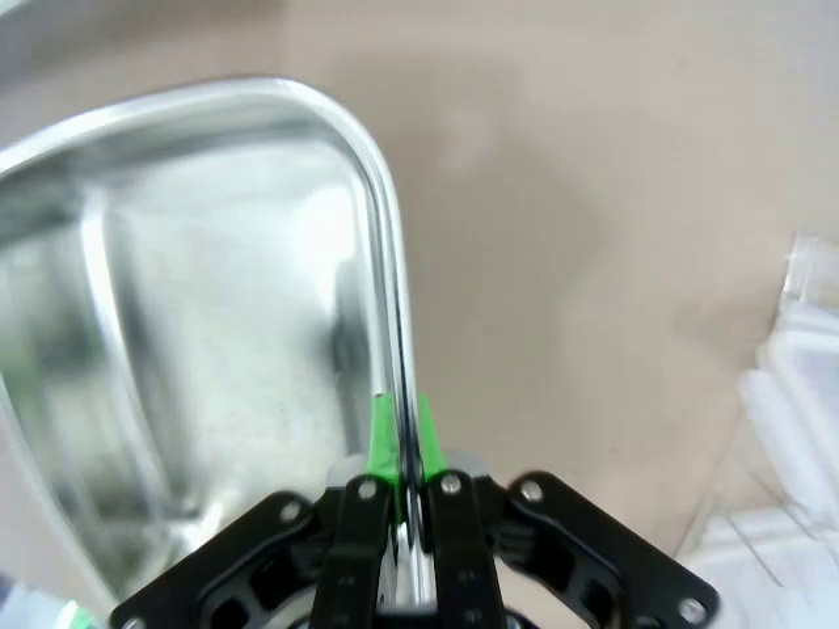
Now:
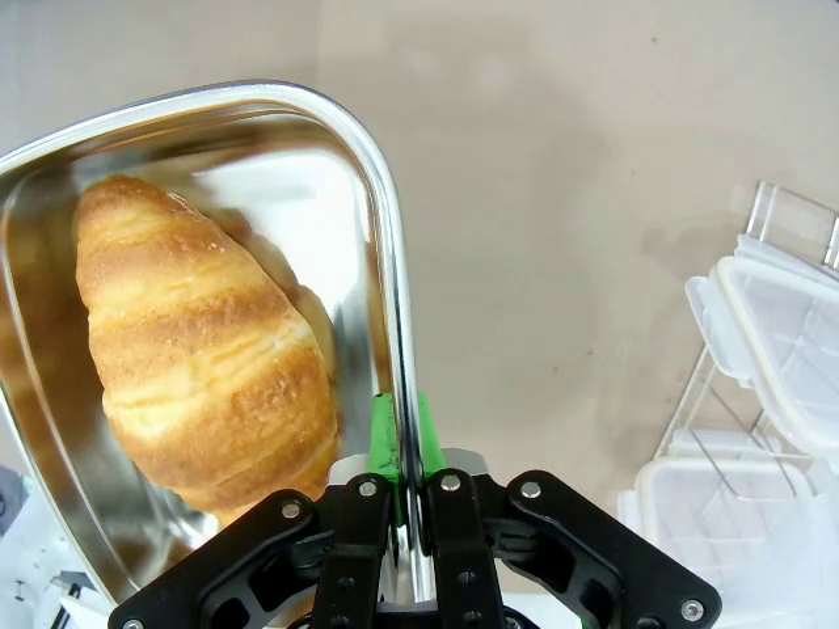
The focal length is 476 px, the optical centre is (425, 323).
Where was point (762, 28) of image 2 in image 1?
[789, 48]
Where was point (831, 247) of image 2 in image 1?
out of view
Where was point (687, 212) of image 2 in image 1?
[722, 278]
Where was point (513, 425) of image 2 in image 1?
hidden
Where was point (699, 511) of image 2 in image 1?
[740, 608]
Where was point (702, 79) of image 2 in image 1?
[731, 115]
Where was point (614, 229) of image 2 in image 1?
[639, 309]
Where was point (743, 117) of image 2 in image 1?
[778, 156]
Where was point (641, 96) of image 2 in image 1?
[665, 141]
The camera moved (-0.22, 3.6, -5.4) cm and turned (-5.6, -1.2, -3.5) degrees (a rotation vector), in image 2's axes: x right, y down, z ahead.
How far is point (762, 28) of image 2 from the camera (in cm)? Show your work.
In image 1: (789, 48)
Lens distortion: too large to triangulate
Depth ≈ 21.5 cm
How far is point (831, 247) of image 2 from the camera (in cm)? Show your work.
In image 1: out of view, so can't triangulate
Depth ≈ 26.8 cm
